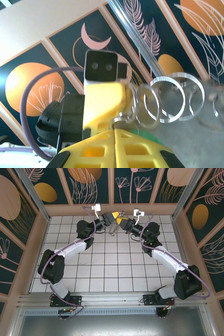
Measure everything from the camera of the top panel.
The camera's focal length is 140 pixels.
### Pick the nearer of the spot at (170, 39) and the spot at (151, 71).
spot at (170, 39)

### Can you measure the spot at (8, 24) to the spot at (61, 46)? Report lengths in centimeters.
25

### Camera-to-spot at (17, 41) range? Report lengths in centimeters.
65

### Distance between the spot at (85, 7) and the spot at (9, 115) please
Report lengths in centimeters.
66

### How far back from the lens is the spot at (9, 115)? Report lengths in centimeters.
64

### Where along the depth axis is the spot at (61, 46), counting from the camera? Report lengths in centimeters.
70

